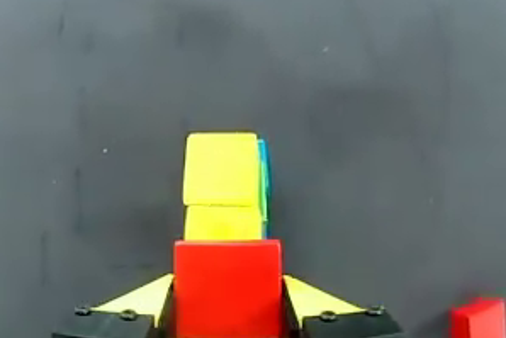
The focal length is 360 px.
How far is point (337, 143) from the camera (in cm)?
23.9
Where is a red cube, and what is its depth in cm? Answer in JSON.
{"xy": [228, 282], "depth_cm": 9.8}
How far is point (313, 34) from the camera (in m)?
0.27
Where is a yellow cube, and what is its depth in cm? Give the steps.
Location: (219, 158)
Endpoints: (184, 166), (260, 171)
Apparent size = sqrt((260 - 184)**2 + (171 - 166)**2) = 76 px
Physical size ~ 3.3 cm
Distance from the camera = focal length * physical size / apparent size = 360 * 3.3 / 76 = 15.6 cm
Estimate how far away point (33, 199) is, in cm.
25.2
